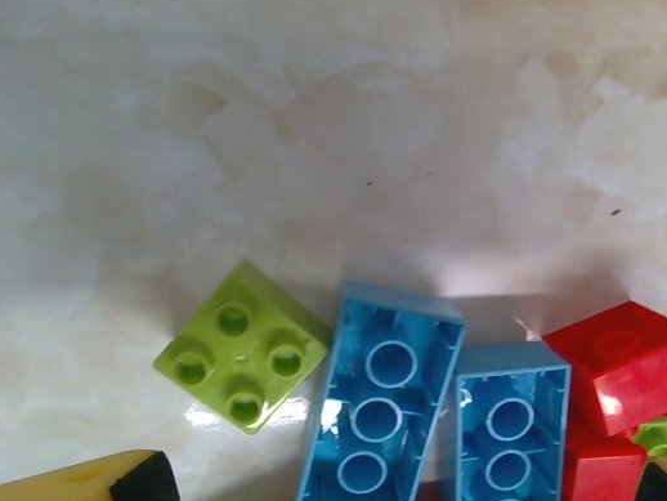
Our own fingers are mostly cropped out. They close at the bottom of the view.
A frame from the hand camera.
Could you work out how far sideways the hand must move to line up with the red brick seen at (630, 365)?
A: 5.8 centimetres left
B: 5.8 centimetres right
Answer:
B
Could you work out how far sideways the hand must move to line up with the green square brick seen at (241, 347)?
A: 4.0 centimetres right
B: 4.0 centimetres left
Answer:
B
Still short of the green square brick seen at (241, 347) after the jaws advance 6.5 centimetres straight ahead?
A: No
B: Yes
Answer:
A
